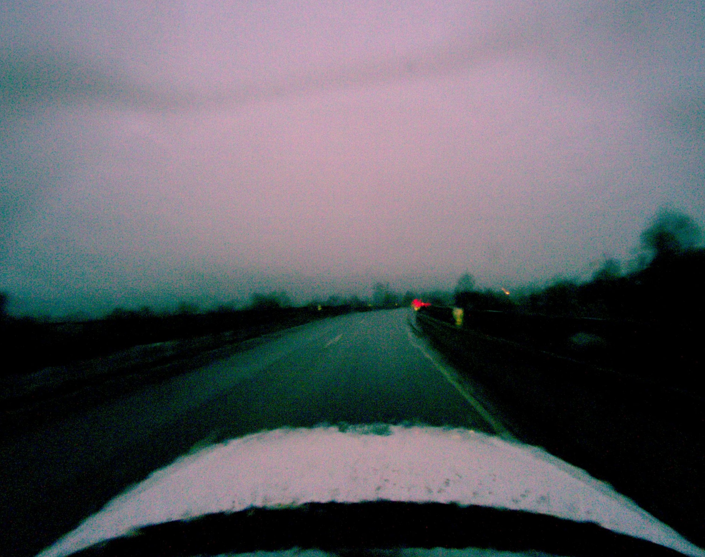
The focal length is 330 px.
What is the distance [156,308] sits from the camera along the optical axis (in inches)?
384

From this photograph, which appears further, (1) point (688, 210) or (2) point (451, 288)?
(1) point (688, 210)

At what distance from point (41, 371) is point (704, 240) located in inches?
1253

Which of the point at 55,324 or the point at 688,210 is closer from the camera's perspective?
the point at 55,324

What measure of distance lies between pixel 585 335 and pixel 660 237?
2200 cm

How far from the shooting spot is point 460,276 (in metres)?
10.4

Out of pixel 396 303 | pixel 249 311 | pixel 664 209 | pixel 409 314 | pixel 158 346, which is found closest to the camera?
pixel 158 346

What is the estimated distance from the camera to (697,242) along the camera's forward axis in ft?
64.9

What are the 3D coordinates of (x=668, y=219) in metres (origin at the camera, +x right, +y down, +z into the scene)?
(19.57, -3.64, 20.37)

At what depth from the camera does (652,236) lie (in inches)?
848

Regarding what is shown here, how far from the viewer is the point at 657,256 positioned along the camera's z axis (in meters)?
20.7

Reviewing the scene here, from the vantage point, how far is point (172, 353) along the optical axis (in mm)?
9732

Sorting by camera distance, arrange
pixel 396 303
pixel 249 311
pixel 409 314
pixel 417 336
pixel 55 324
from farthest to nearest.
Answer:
pixel 396 303
pixel 409 314
pixel 249 311
pixel 417 336
pixel 55 324

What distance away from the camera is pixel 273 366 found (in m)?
7.81

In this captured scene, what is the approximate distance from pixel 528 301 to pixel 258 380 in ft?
128

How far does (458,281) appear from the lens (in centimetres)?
1042

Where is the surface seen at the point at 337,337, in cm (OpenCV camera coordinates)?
(-64, 248, 1405)

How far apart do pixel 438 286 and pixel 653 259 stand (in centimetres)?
1945

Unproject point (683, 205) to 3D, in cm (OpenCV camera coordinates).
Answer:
(2025, -441, 2013)

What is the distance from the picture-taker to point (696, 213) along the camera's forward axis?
19674 mm

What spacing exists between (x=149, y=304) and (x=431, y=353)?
8.27m

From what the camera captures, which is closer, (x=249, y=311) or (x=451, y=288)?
(x=451, y=288)

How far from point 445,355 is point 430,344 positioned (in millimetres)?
2419
